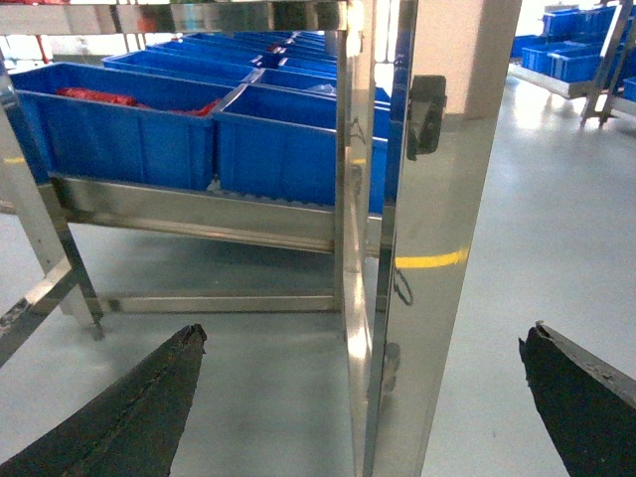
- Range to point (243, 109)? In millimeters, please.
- 1038 millimeters
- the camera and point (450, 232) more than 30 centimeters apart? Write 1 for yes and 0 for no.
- 0
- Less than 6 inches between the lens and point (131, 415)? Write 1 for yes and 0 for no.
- 1
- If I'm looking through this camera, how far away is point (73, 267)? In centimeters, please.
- 80.1 centimeters
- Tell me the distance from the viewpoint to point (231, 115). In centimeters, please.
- 80.9 centimeters
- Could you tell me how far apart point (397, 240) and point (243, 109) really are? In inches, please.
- 37.3 inches
